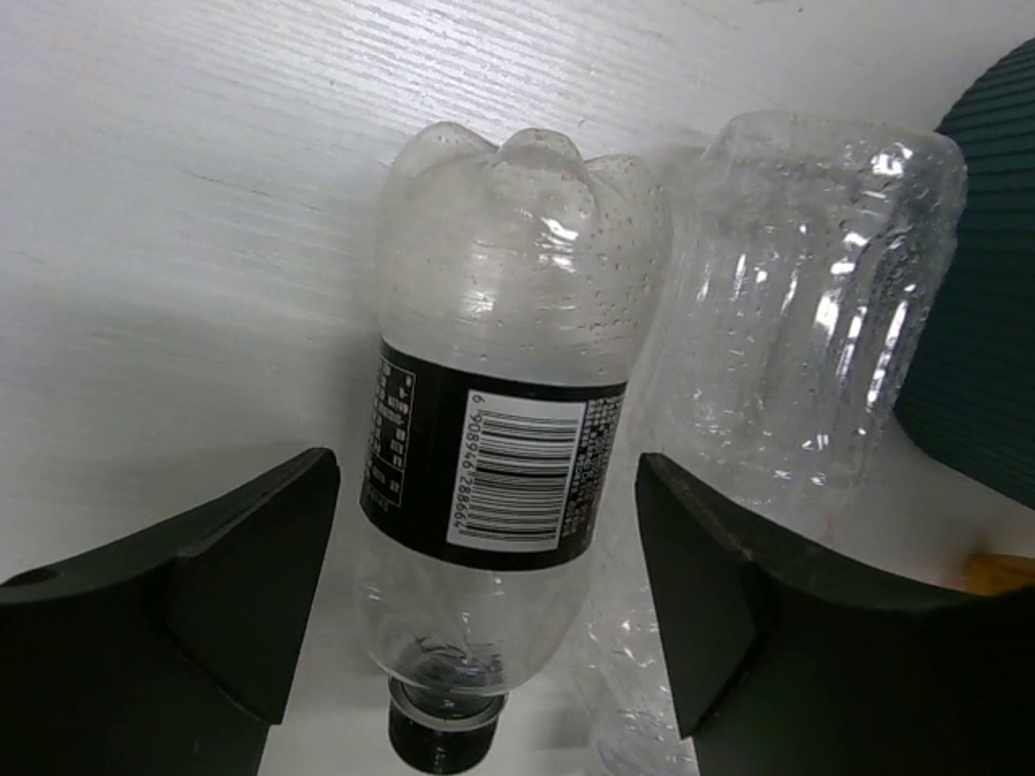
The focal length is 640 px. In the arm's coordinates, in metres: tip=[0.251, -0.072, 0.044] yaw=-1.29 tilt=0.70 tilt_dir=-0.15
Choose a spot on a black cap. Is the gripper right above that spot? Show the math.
Black cap: pixel (442, 741)
Spot straight below the gripper: (482, 465)
Offset right in the picture ~ -0.013 m
Offset up in the picture ~ -0.070 m
Picture right, in the arm's axes = (cos(yaw), sin(yaw)) = (cos(-1.29), sin(-1.29)) = (0.277, -0.961)
Picture up, in the arm's axes = (-sin(yaw), cos(yaw)) = (0.961, 0.277)
Move = offset right * picture right + offset up * picture up = -0.013 * (0.277, -0.961) + (-0.070) * (0.961, 0.277) = (-0.071, -0.007) m
Goal = tip + move = (0.251, -0.072) + (-0.071, -0.007) = (0.180, -0.079) m
Distance to move = sqrt((-0.071)**2 + (-0.007)**2) = 0.071 m
Lined up (within 0.02 m)? 0.071 >= 0.02, so no
